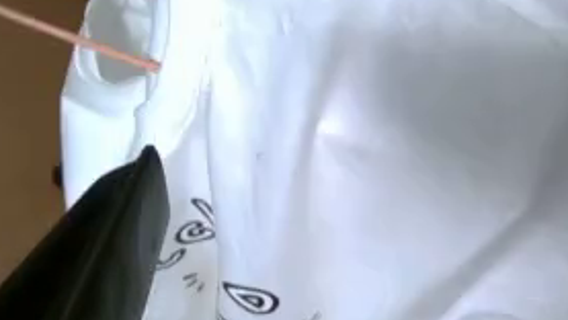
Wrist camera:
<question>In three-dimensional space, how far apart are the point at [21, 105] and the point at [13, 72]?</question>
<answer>0.08 m</answer>
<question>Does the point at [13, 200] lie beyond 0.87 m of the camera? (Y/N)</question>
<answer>Y</answer>
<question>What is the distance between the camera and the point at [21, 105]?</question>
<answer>1.46 m</answer>
